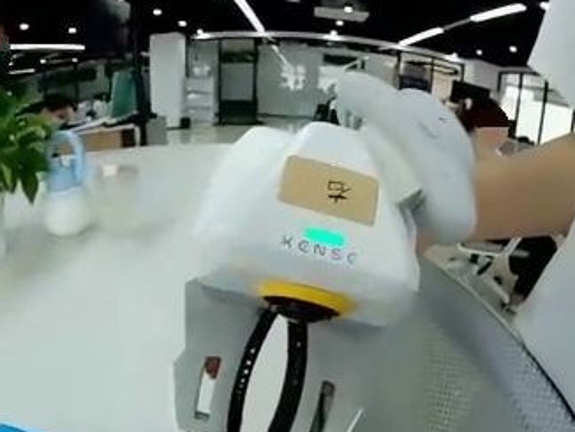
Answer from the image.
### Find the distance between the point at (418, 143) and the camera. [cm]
The camera is 9.3 cm from the point at (418, 143).

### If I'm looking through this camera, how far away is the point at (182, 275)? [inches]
About 20.4 in.

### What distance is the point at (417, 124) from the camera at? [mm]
Its depth is about 94 mm.

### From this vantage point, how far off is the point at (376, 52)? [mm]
5401 mm.

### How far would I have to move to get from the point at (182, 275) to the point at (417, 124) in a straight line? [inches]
Roughly 18.8 in.

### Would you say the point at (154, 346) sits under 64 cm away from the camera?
yep

